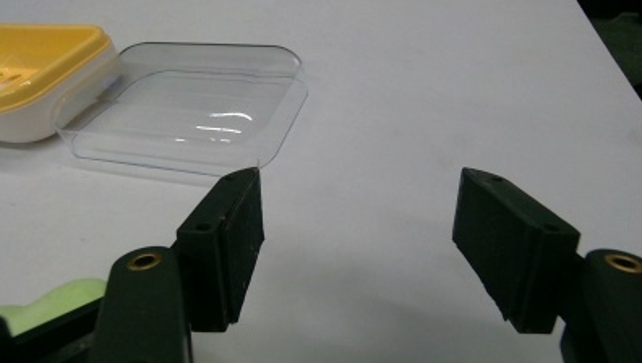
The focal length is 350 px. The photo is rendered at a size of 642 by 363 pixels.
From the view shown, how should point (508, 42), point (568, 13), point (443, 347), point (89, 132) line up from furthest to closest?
point (568, 13)
point (508, 42)
point (89, 132)
point (443, 347)

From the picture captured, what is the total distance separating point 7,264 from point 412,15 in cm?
30.6

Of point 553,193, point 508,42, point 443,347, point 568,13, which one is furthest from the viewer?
point 568,13

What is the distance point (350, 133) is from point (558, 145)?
105 mm

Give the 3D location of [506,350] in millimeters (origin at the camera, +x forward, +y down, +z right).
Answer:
(112, 55, 60)

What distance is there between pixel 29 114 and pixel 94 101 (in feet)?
0.125

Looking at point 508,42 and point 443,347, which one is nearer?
point 443,347

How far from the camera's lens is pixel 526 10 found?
280 mm

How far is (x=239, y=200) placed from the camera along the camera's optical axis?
0.082m

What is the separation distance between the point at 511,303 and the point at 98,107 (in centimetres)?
25.1

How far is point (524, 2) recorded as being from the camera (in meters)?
0.289

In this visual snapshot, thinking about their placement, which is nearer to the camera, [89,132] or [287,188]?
[287,188]

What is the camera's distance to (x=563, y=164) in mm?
164

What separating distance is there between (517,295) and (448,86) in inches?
6.65

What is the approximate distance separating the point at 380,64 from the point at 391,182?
110mm

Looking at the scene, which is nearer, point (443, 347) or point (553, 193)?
point (443, 347)

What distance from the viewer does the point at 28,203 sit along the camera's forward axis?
180 mm

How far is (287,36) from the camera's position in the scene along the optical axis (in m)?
0.284

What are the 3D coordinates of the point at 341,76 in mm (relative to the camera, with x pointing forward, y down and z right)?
(234, -70, 14)

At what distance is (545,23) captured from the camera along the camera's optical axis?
261 millimetres

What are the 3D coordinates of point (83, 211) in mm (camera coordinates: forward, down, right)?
(172, 15, -115)

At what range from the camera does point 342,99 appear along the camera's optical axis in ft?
0.707

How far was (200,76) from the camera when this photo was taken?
249mm
